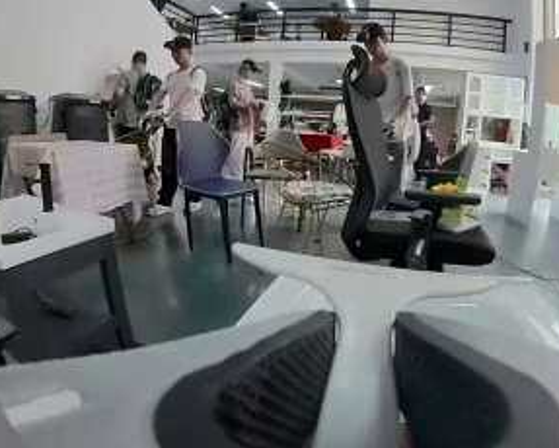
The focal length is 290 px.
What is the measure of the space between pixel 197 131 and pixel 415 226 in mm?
1737

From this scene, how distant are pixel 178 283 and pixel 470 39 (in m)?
6.581

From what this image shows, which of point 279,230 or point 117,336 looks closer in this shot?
point 117,336

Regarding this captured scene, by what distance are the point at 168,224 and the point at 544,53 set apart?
381.3 cm

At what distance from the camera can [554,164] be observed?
2037 mm

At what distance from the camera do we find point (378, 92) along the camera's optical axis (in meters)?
1.152

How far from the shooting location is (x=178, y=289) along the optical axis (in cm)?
161.4

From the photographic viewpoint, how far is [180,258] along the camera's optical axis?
1969 millimetres

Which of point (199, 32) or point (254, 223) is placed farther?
point (199, 32)

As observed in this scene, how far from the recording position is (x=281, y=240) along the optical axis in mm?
2222

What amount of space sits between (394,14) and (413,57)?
107.3 centimetres

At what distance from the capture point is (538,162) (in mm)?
2101

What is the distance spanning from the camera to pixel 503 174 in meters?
3.718

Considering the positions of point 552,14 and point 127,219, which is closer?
point 127,219

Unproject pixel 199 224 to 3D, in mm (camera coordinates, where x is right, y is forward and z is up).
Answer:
(-668, 2562, -16)

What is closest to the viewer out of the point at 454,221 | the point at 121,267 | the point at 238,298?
the point at 454,221

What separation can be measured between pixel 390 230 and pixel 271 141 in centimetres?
177.0

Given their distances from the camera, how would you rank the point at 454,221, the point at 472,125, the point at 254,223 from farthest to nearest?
the point at 472,125
the point at 254,223
the point at 454,221

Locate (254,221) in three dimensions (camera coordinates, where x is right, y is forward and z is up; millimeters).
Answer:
(-213, 2557, 23)

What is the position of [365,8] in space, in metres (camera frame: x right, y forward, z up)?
(1.575, 4.946, 4.502)

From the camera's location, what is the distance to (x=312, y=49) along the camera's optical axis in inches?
211.82

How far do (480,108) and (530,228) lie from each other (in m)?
2.402

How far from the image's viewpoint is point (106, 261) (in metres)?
1.036
